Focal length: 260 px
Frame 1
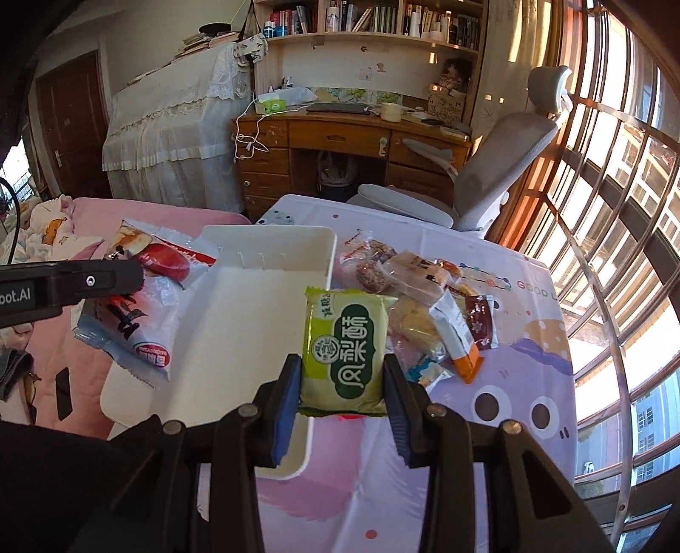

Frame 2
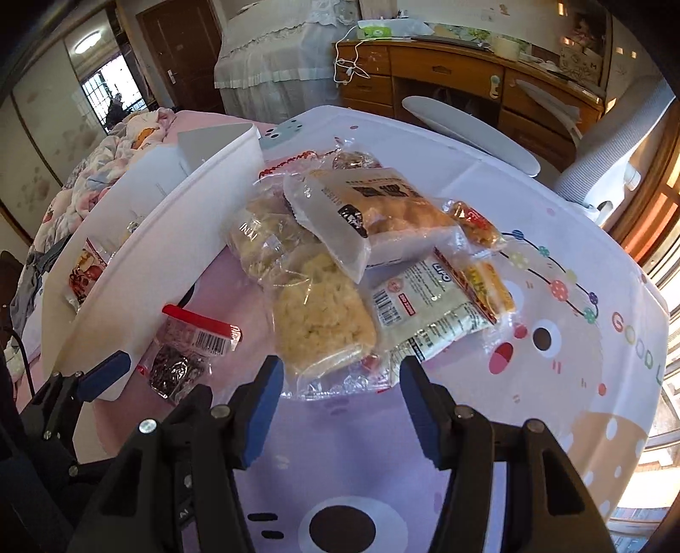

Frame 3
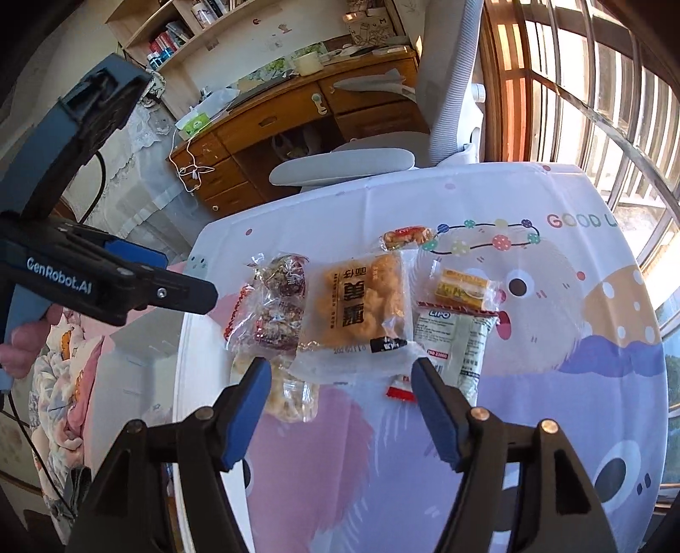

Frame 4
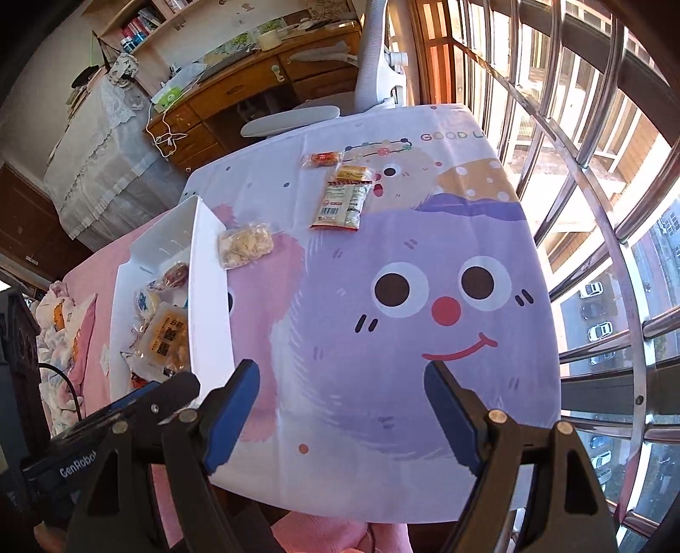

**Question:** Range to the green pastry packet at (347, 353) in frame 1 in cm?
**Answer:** 11.5

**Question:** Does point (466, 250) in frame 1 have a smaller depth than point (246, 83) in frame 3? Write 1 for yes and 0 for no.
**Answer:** 1

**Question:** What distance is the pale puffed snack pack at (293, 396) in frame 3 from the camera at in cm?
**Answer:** 19.0

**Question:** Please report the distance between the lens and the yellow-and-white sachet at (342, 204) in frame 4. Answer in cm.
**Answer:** 33.7

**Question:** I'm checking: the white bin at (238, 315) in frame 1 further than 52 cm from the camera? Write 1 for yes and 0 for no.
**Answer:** 0

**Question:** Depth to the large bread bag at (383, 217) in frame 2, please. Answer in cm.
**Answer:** 14.4

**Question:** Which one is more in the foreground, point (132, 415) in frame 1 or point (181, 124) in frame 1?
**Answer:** point (132, 415) in frame 1

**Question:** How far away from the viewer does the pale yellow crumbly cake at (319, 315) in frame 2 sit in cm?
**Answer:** 14.9

